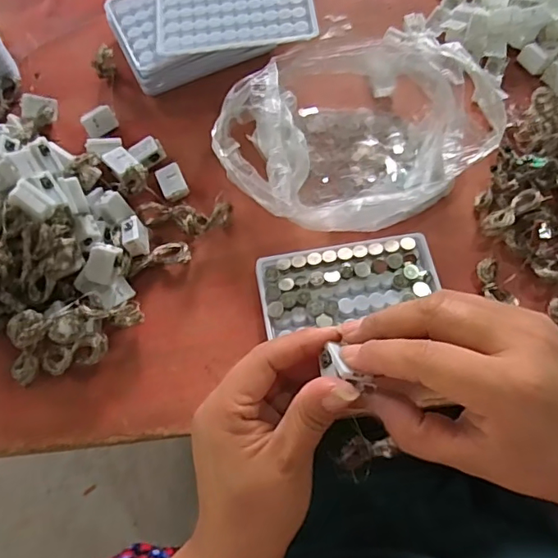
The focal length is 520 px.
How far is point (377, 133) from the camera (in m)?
0.386
